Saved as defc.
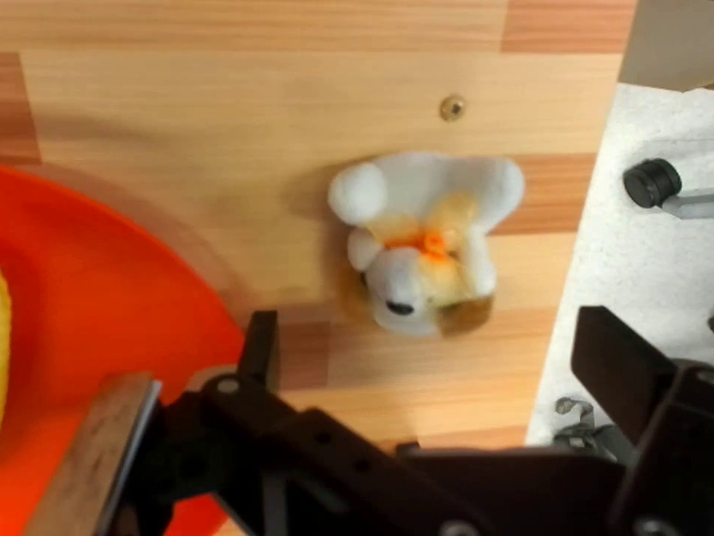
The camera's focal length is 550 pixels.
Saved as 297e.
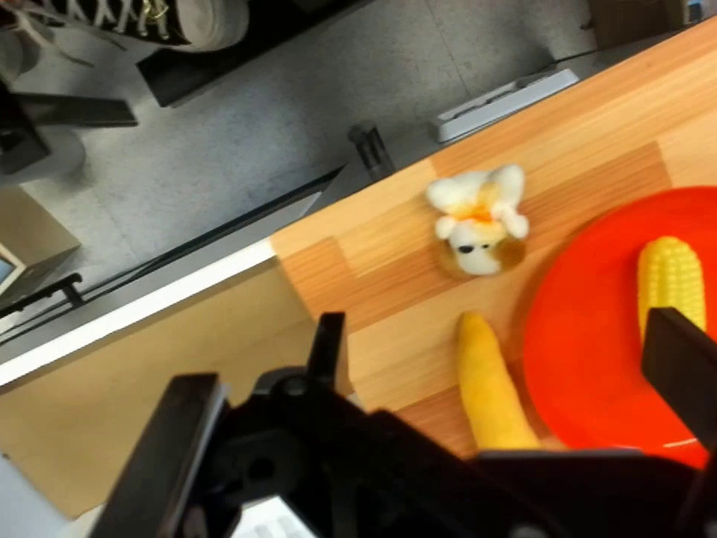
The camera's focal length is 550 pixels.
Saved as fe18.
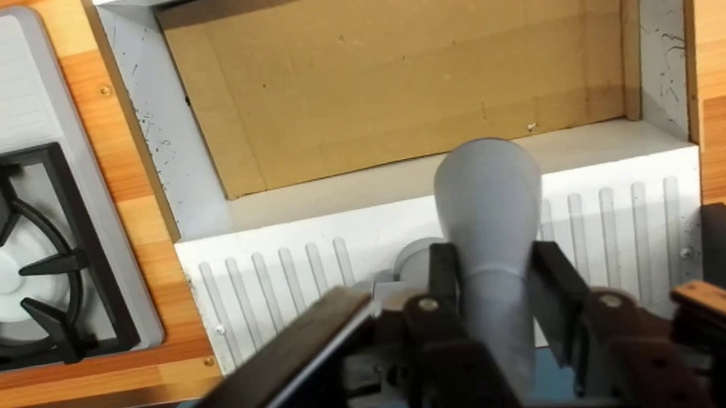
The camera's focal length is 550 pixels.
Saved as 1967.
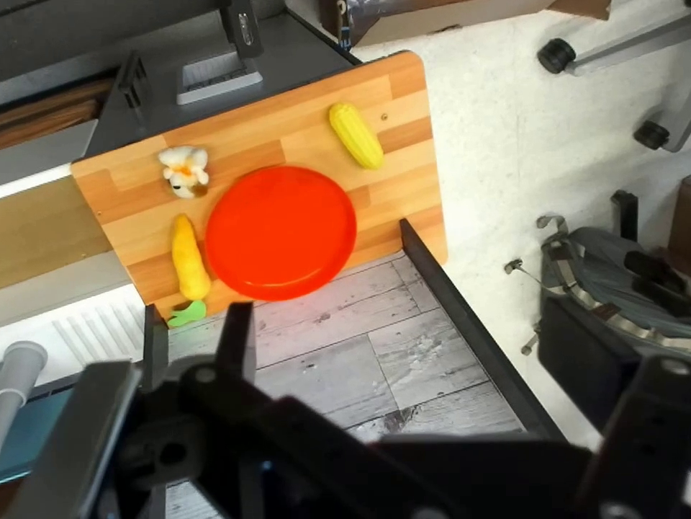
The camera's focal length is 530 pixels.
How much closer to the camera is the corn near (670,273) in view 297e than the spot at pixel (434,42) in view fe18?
4.1 inches

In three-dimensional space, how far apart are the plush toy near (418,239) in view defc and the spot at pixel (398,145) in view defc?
1.2 inches

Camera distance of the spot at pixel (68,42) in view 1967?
13.7 inches

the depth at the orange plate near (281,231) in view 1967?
24.8 inches

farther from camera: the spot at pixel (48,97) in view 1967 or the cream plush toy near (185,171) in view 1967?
the spot at pixel (48,97) in view 1967

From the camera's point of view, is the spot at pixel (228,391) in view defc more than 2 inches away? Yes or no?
yes

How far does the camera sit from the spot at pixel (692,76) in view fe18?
11.6 inches

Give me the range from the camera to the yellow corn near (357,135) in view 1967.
22.9 inches

